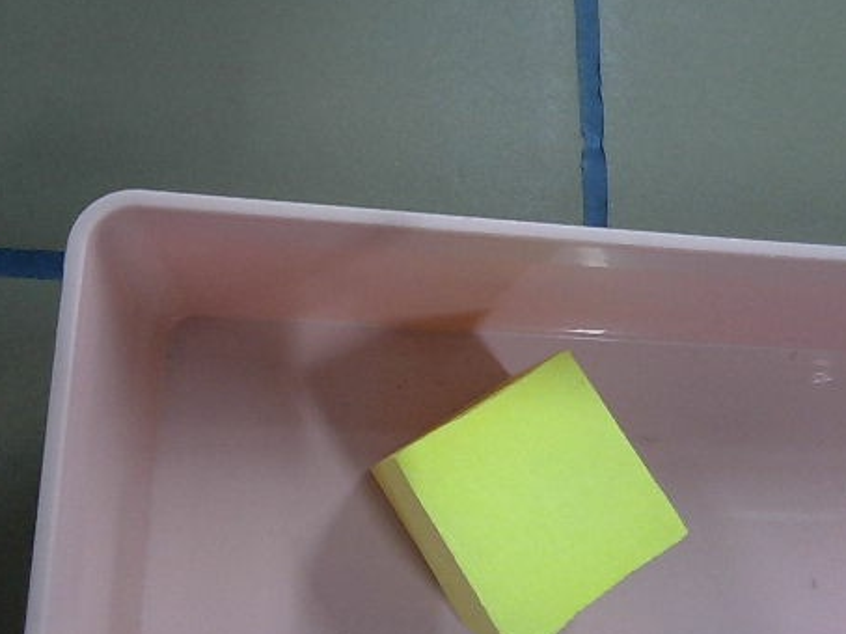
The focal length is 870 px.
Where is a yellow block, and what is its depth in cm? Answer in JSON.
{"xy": [530, 502], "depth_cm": 24.3}
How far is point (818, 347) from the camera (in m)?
0.327
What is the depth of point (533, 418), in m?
0.249
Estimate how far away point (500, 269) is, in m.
0.242
